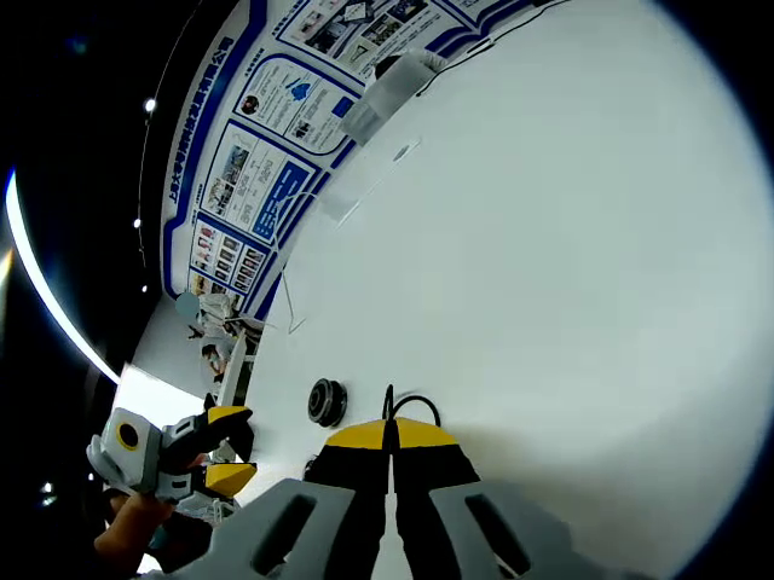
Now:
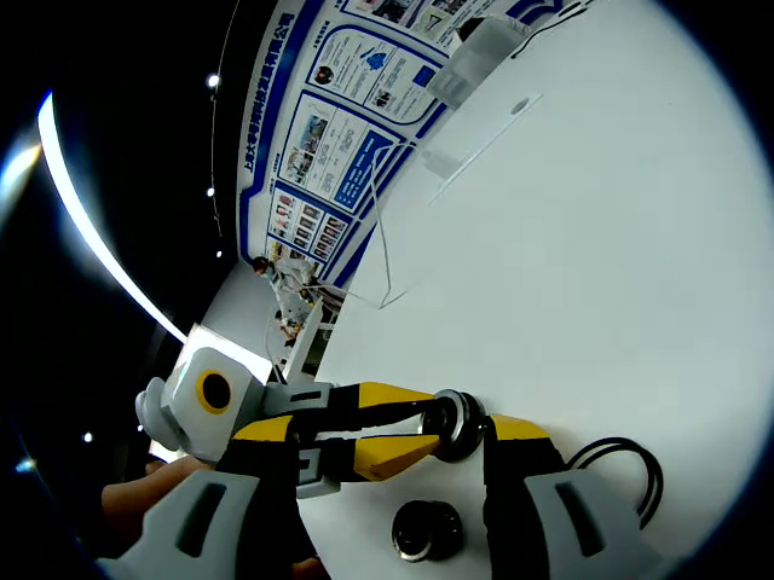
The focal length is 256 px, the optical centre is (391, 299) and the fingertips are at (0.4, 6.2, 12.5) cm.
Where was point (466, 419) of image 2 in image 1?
[328, 399]
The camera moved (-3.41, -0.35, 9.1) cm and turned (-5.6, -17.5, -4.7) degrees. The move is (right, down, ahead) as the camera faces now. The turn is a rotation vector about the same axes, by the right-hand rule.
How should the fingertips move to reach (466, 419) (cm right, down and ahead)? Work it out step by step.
Same point in image 1: (328, 399)
Lens distortion: too large to triangulate
Estimated depth: about 12.1 cm
Right of the camera: about 3.9 cm
Down from the camera: about 6.4 cm
From the fingertips = (right, down, depth) - fingertips = (3.9, 6.4, 12.1) - (0.4, 6.2, 12.5) = (3.5, 0.2, -0.4) cm
If I closed now, would that point be between the fingertips? maybe
